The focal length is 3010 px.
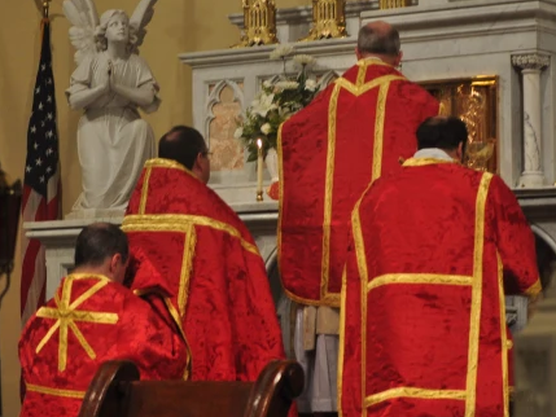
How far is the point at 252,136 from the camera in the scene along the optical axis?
16.0 m

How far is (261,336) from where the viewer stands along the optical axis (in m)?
13.7

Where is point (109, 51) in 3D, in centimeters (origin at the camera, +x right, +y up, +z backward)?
(-97, 91, -1733)

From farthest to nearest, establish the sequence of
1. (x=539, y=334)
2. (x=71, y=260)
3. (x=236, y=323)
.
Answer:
(x=71, y=260) → (x=236, y=323) → (x=539, y=334)

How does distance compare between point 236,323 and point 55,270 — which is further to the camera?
point 55,270

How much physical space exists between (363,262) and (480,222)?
0.58 metres

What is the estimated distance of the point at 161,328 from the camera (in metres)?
11.3

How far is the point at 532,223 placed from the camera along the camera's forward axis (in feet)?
47.7

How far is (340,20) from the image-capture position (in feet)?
57.5

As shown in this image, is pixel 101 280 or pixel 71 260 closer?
pixel 101 280

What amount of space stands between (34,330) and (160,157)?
8.24ft

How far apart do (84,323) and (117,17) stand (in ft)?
20.2

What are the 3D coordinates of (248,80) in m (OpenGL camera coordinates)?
(-0.17, 0.74, -17.46)

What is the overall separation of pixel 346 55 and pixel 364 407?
16.8ft

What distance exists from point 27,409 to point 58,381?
18 centimetres

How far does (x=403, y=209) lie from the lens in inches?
484

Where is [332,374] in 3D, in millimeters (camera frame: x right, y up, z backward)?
(255, -781, -14109)

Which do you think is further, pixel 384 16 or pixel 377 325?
pixel 384 16

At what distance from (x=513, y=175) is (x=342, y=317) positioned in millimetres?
3036

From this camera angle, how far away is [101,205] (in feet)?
56.6

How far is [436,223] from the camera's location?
40.0ft

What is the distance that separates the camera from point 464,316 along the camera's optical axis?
12140mm

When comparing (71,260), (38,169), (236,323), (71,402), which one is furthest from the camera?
(38,169)
